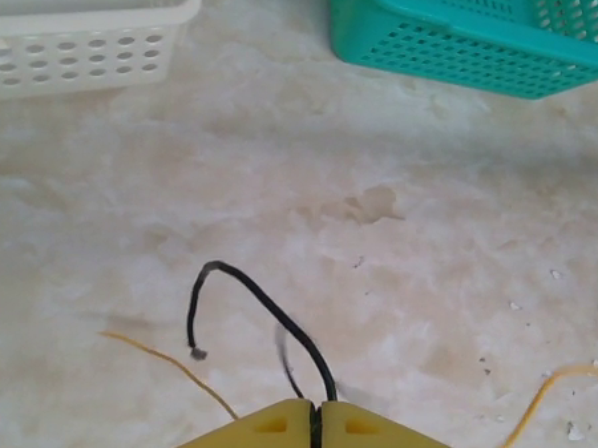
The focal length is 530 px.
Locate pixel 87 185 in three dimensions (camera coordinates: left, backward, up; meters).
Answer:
(0.122, -0.304, 0.022)

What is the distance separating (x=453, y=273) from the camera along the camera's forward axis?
1.204ft

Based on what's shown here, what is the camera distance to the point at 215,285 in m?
0.311

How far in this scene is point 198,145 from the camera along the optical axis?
33.5 cm

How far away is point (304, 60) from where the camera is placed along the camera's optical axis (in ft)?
1.251

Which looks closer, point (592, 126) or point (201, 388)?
point (201, 388)

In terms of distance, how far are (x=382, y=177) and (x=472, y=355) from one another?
0.138 meters

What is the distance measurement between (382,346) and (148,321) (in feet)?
0.477

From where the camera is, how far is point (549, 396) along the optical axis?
0.362 m

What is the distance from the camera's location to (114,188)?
0.309 meters

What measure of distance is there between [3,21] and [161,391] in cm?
19.5

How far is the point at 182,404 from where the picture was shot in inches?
11.18

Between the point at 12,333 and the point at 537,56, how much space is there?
1.178 ft

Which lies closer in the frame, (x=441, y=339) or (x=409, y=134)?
(x=441, y=339)

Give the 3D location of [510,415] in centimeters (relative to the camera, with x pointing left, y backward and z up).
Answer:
(-14.4, -34.7, -13.0)

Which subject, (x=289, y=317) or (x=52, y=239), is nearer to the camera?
(x=52, y=239)

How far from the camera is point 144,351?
11.28 inches
